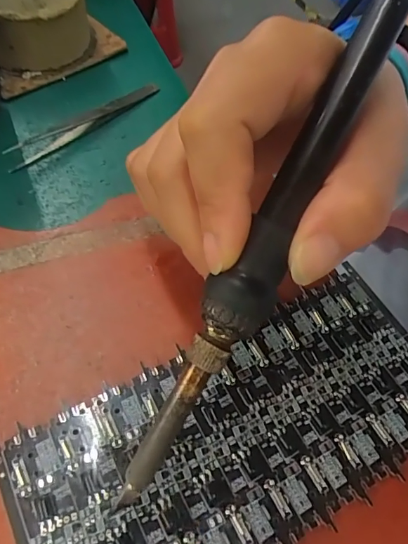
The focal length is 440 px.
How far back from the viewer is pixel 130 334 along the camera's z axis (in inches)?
7.27

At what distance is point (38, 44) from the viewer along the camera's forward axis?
0.998ft

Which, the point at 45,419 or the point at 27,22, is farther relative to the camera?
the point at 27,22

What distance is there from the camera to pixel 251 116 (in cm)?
11.7

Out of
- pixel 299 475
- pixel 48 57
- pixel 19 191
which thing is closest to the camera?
pixel 299 475

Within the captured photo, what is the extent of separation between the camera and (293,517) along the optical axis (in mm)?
152

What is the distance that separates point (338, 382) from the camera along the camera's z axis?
179mm

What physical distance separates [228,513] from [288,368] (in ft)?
0.187

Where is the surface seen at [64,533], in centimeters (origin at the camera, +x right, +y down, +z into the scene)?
(-4.4, 8.3, 14.4)

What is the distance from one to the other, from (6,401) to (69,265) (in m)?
0.062

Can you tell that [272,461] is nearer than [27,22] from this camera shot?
Yes

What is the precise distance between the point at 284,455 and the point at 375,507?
0.035 m

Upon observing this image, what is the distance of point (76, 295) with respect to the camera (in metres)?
0.192

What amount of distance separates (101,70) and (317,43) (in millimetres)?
251

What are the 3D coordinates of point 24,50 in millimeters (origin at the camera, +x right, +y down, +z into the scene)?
(-125, -155, 304)

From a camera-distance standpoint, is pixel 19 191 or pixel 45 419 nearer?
pixel 45 419

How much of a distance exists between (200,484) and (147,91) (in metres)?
0.269

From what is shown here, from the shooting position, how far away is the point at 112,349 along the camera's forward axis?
0.180 metres

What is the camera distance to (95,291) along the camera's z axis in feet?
0.638

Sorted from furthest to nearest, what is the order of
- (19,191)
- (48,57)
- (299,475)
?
(48,57) → (19,191) → (299,475)

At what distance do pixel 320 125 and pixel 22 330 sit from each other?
0.138m

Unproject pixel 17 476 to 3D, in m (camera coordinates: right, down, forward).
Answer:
(-0.062, 0.068, 0.150)

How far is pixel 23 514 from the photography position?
14.5 centimetres
